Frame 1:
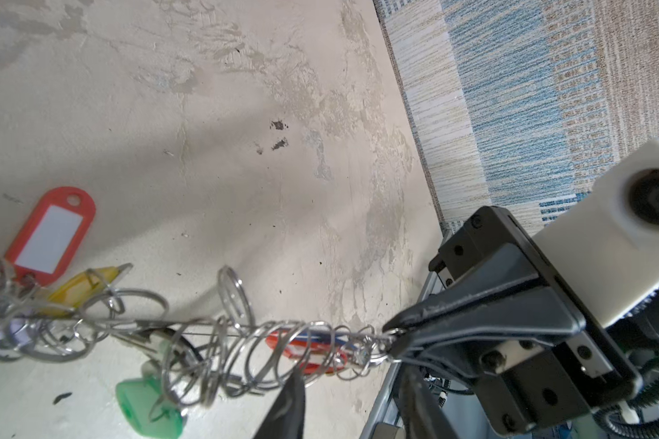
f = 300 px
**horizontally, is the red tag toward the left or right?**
left

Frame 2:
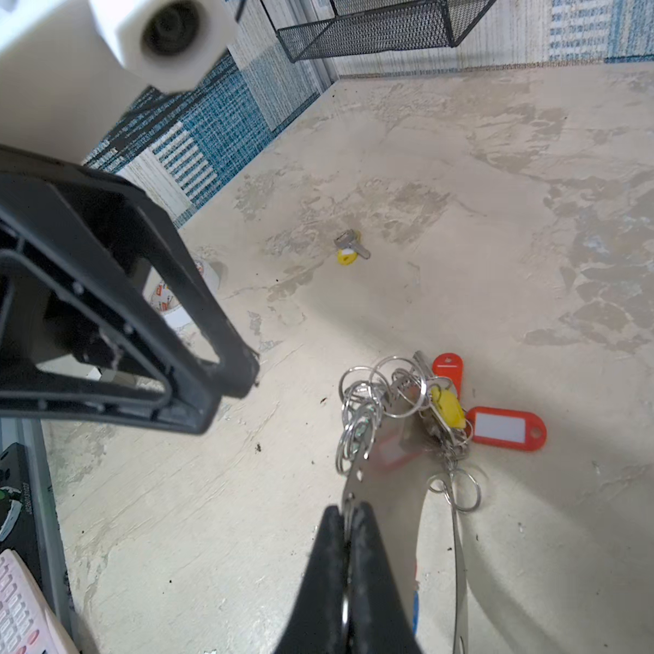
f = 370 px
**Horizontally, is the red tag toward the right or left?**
right

